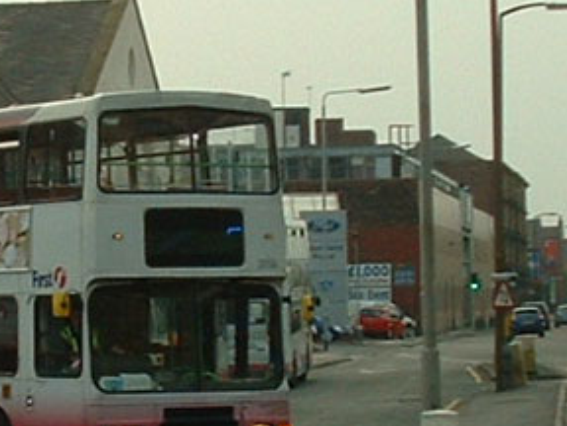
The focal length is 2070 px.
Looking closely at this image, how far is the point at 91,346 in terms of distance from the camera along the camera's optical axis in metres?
20.8

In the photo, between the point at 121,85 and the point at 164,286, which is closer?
the point at 164,286

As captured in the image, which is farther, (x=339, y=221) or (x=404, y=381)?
(x=339, y=221)

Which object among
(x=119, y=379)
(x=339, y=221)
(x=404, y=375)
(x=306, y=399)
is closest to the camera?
(x=119, y=379)

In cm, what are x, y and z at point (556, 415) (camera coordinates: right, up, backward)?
(439, -325, -3325)

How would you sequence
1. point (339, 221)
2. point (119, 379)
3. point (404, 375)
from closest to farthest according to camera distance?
point (119, 379), point (404, 375), point (339, 221)

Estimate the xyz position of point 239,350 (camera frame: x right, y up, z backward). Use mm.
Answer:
(-459, -1419, -21395)

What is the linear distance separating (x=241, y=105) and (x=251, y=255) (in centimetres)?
164

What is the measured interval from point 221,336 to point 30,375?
205cm

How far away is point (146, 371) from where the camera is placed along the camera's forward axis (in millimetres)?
20949

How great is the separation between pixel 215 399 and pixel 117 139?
112 inches

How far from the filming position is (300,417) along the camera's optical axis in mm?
37623

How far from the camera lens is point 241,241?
21.3 metres

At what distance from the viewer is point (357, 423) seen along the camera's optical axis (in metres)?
35.1

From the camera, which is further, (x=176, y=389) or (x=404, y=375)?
(x=404, y=375)

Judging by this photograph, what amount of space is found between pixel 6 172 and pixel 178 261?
8.01ft

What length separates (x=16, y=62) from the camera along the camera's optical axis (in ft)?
178

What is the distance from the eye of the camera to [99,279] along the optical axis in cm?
2079

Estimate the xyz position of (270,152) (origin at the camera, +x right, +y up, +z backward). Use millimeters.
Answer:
(-134, 629, -21642)

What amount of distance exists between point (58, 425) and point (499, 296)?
22.0 metres

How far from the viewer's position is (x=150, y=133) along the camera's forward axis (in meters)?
21.2

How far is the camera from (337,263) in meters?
71.7

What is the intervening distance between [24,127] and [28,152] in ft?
0.91
